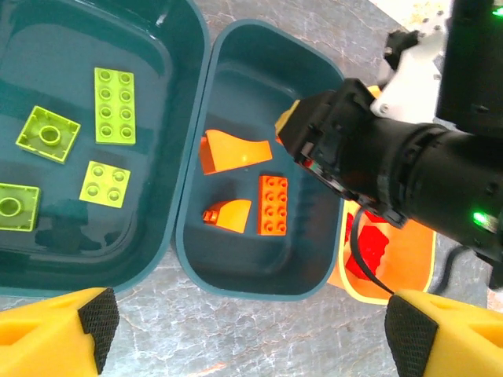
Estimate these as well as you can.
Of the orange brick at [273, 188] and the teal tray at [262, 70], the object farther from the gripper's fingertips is the teal tray.
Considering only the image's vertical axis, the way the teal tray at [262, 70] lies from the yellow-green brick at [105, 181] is up.
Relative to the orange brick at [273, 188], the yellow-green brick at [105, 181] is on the left in the image.
